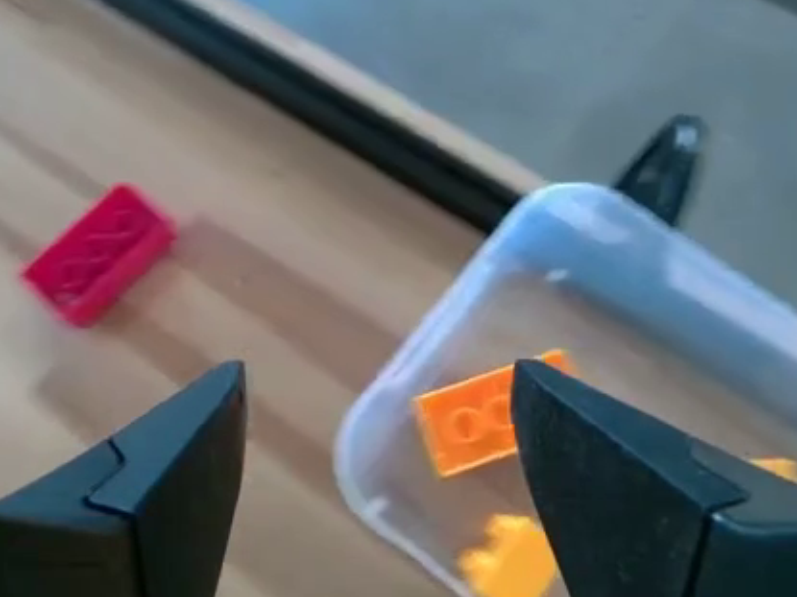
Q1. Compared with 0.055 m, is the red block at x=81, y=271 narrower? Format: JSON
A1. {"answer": true}

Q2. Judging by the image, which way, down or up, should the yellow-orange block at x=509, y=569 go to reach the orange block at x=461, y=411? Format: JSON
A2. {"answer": "up"}

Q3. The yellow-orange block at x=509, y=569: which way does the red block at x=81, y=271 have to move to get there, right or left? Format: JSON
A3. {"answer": "right"}

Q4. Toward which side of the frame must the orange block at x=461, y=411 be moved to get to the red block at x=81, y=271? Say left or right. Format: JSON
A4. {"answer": "left"}

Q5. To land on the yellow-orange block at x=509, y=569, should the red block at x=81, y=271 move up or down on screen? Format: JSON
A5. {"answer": "down"}

